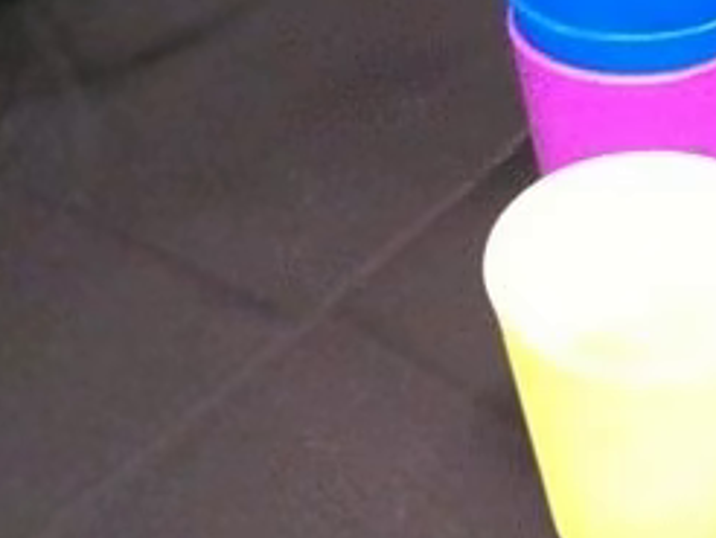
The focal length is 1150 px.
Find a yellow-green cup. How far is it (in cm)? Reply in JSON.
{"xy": [653, 277], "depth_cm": 25.1}
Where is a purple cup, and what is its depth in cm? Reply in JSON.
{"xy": [589, 114], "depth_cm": 27.3}
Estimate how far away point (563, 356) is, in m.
0.20
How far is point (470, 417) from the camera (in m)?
0.30
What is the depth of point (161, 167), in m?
0.39
